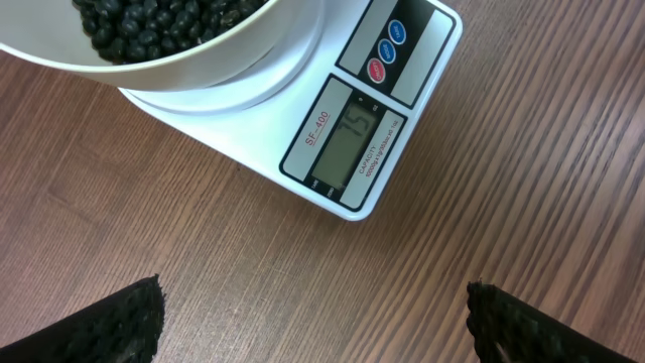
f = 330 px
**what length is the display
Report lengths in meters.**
0.051 m

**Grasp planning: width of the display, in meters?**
0.020 m

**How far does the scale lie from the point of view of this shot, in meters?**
0.198 m

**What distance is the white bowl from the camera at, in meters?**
0.151 m

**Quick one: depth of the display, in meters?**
0.201 m

